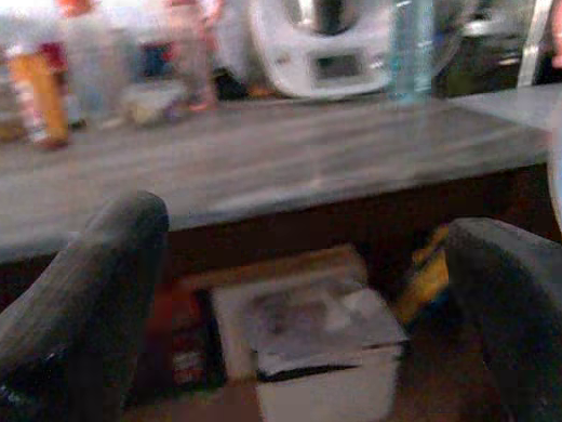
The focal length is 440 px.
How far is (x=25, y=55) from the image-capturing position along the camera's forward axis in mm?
651

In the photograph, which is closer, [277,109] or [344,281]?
[277,109]

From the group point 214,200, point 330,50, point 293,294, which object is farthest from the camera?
point 293,294

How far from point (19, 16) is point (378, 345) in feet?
3.347

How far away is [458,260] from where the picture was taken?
100 millimetres

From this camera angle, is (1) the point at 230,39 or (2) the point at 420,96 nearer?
(2) the point at 420,96

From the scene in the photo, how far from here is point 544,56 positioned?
2.766 feet

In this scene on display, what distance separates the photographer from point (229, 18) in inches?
38.88

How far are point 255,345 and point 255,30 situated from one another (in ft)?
2.107

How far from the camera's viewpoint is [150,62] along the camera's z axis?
958mm

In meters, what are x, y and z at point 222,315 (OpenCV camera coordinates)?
(-0.140, 0.248, 1.049)

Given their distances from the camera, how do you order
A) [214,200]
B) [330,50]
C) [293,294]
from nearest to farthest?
1. [214,200]
2. [330,50]
3. [293,294]

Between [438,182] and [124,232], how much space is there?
47.0cm

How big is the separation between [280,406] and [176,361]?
32.3 cm

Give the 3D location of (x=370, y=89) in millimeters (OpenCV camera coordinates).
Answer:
(173, -236, 840)

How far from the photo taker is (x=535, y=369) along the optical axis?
0.236 feet

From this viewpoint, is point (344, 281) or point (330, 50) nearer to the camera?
point (330, 50)

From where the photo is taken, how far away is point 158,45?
940 mm

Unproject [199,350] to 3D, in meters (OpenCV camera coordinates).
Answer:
(-0.207, 0.353, 1.121)

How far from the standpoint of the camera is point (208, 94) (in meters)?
0.928

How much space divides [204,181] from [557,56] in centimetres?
73.3

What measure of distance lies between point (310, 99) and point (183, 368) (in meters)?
0.747

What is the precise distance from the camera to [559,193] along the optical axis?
0.178m
